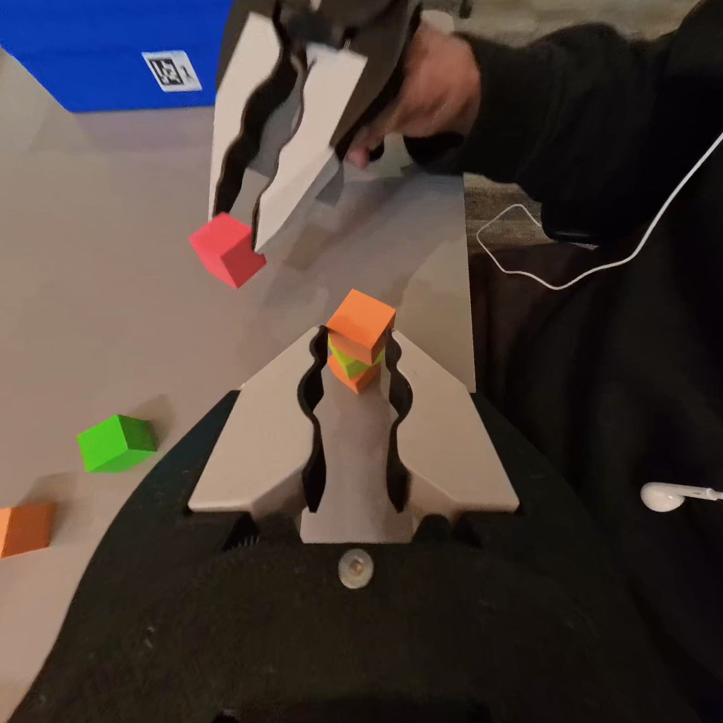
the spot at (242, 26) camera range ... 0.153 m
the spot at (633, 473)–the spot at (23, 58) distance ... 0.576 m
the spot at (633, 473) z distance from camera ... 0.164 m
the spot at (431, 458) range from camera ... 0.074 m
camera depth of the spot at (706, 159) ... 0.179 m
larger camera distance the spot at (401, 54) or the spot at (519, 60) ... the spot at (519, 60)
